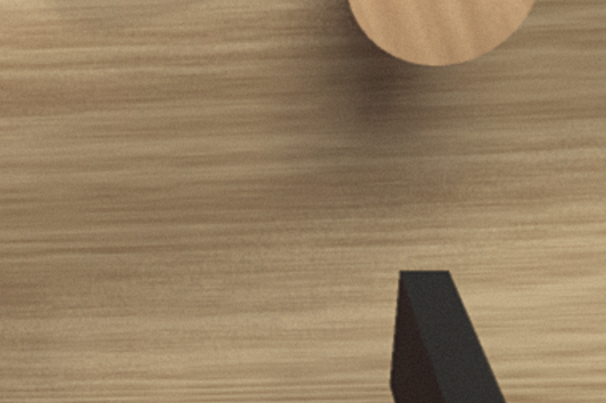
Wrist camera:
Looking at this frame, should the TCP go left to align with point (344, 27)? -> Nope
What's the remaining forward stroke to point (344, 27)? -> 3.3 inches
